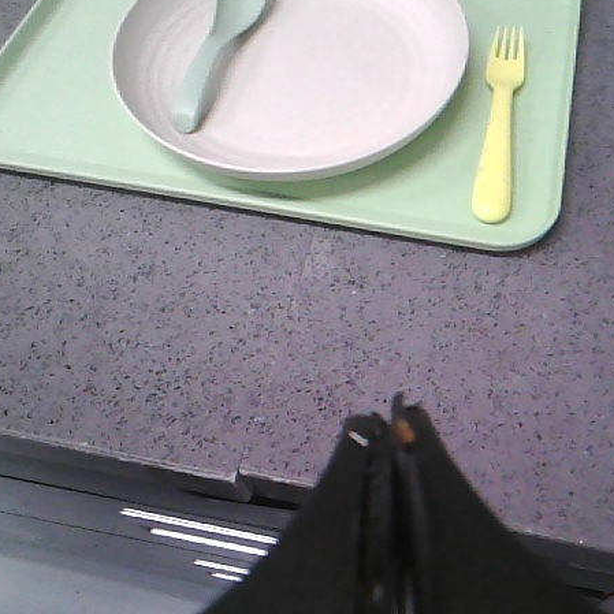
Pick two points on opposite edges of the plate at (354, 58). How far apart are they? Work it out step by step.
Physical size ≈ 21.3 cm
Edge pixels: (112, 74), (461, 74)
Size in pixels = 461 - 112 = 349 px
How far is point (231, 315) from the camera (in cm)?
35.9
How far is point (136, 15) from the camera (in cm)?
44.5
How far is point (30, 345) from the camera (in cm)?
35.1
